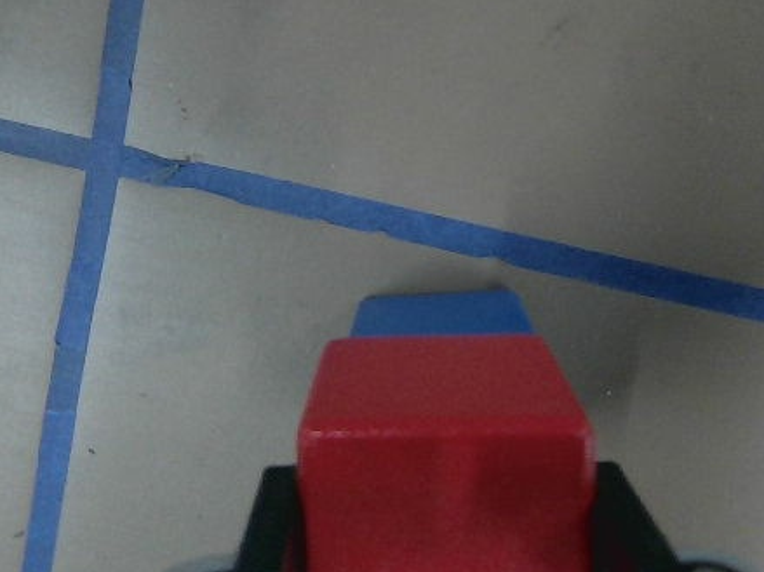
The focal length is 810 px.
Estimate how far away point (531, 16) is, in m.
0.231
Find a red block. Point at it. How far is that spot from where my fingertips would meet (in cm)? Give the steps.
Where the fingertips would meet: at (438, 508), depth ~ 16.0 cm
Red block: at (448, 468), depth ~ 13.6 cm
Forward = object depth - fingertip depth = 13.6 - 16.0 = -2.4 cm
Right of the fingertips ~ 0.0 cm
Down from the fingertips ~ -1.5 cm
Total distance = sqrt(forward**2 + right**2 + down**2) = sqrt((-2.4)**2 + 0.0**2 + (-1.5)**2) = 2.8 cm
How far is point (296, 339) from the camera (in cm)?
25.1
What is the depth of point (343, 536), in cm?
13.7
